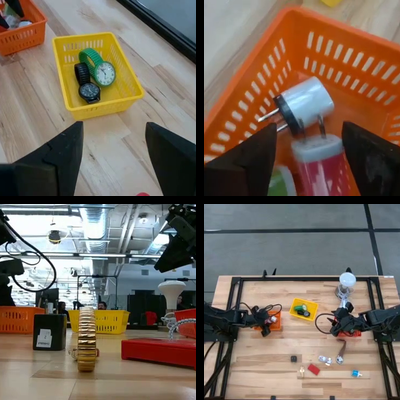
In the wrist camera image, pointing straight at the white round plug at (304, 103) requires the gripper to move up.
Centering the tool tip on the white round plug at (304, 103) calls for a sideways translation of 0.4 centimeters left.
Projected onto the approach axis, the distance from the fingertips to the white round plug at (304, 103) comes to 1.0 centimeters.
